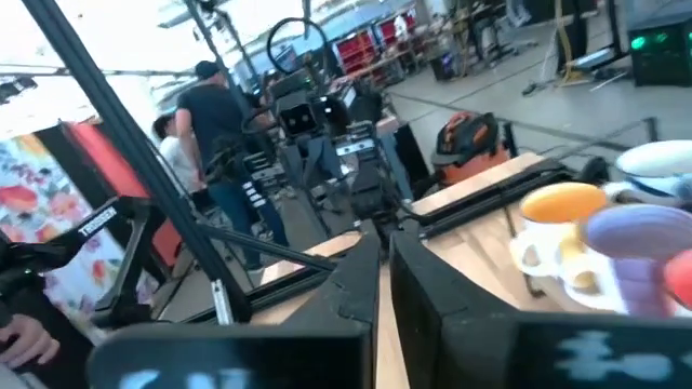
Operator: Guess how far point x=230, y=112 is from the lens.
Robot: Depth: 254.6 centimetres.
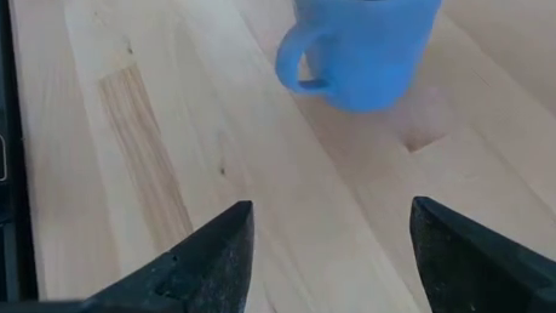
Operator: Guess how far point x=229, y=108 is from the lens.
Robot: Depth: 28.4 centimetres.
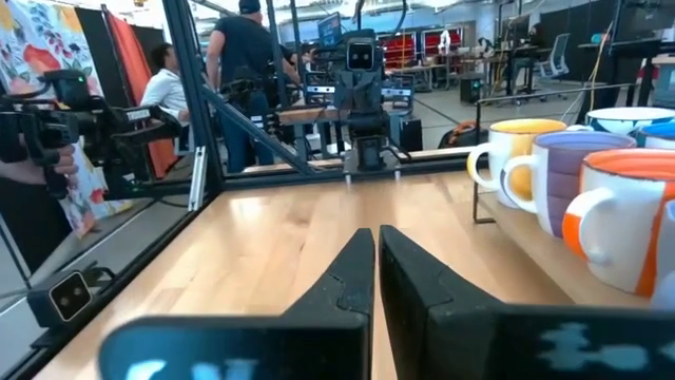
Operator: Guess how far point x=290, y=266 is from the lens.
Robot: Depth: 46.1 centimetres.
